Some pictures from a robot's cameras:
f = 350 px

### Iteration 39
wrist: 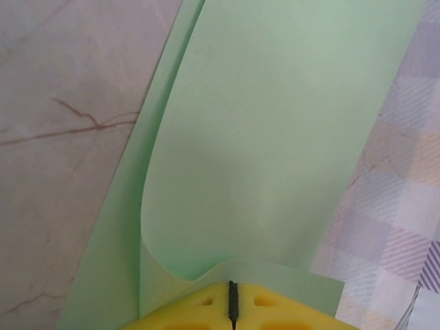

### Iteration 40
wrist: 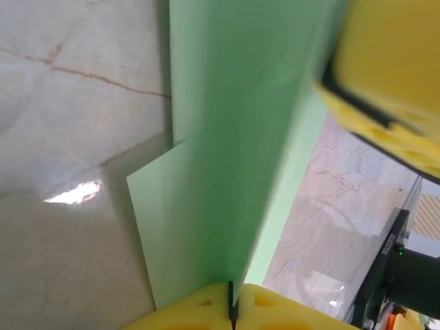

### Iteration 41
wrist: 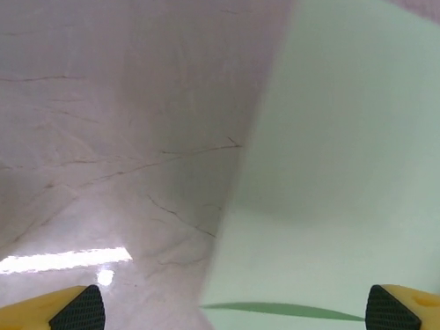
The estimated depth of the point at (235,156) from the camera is 6 in.
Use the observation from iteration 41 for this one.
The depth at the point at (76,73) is 4 in.
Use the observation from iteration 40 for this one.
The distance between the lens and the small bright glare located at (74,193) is 2 in.
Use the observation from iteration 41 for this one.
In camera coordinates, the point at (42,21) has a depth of 4 in.
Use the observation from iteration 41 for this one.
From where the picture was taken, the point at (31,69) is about 4 in away.
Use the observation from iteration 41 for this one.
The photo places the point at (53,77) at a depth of 4 in.
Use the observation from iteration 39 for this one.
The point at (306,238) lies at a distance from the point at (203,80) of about 3 in.
